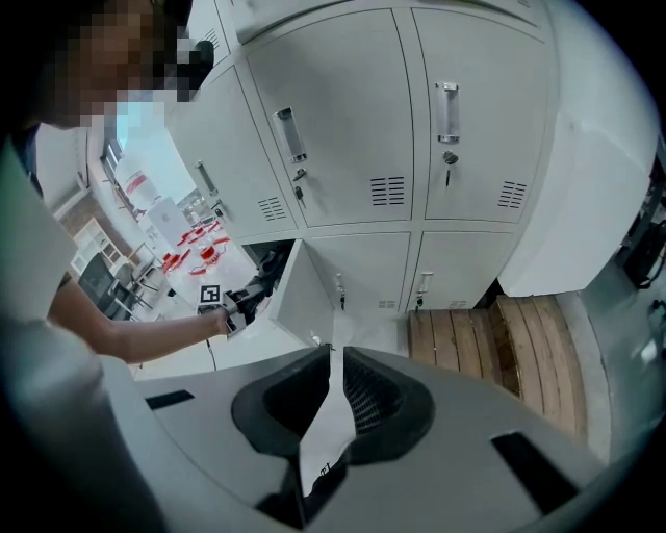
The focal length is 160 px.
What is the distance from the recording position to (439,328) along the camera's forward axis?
532mm

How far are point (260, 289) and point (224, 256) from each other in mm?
327

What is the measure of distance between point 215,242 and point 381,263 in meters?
0.776

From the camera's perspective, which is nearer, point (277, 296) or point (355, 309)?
point (277, 296)

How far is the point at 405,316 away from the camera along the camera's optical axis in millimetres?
675

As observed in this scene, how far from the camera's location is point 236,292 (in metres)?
0.408

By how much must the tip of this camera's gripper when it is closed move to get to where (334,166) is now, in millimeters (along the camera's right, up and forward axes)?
(7, 267, 189)

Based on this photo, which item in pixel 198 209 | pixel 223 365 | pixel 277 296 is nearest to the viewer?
pixel 277 296

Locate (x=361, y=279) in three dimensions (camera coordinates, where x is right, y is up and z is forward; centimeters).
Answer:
(9.6, -4.0, 54.5)

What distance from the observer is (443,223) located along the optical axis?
32.6 cm

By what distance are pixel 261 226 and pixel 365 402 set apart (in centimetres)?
50.2

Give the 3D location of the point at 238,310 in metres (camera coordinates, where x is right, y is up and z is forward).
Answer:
(-0.272, -0.121, 0.400)

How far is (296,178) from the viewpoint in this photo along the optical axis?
0.306 m

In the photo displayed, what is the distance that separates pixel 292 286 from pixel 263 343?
2.058ft

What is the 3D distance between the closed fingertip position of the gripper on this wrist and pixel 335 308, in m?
0.662

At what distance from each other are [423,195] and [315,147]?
0.246 metres

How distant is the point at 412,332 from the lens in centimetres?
55.5

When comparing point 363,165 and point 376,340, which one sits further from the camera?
point 376,340

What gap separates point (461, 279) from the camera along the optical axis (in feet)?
1.433

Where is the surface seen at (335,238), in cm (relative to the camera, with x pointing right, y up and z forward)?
(0.3, 8.3, 43.8)

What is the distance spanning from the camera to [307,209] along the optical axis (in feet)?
1.274

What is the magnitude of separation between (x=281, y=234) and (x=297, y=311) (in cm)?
24.1

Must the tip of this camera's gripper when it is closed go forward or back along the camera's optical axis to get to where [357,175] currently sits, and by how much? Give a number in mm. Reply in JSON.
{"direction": "forward", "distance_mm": 194}

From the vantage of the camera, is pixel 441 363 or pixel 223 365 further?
pixel 223 365

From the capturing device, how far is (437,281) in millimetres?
467

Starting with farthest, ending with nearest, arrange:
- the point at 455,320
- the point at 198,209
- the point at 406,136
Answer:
the point at 198,209 → the point at 455,320 → the point at 406,136

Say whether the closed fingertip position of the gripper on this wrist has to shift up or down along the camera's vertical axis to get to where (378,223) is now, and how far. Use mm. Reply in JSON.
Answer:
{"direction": "up", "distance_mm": 164}
